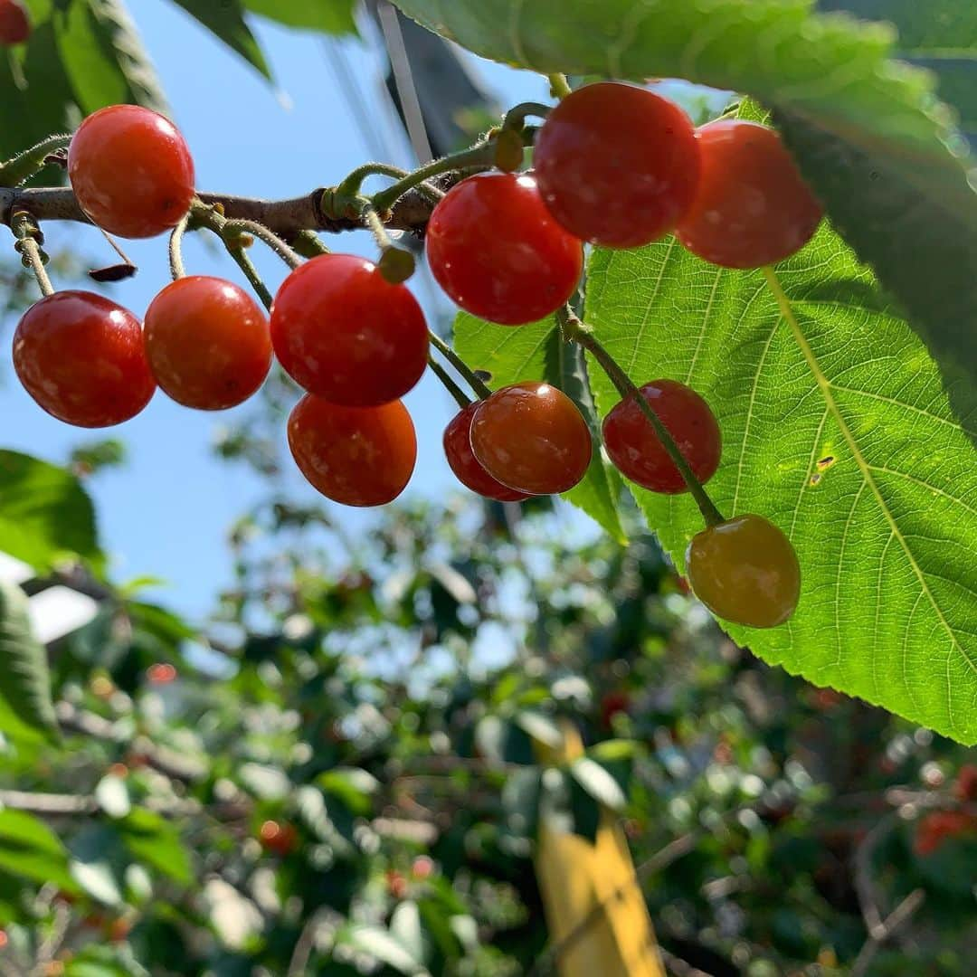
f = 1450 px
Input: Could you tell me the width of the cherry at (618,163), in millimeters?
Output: 13 mm.
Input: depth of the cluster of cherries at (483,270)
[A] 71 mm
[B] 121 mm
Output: B
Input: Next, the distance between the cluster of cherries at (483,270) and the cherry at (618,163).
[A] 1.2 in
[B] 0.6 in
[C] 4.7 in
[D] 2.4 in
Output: B
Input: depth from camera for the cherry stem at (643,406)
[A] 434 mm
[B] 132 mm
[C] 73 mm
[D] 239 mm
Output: B
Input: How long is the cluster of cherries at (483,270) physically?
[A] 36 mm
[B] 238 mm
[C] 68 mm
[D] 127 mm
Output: C
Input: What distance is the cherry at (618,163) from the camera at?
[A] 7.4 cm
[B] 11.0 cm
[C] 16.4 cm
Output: B
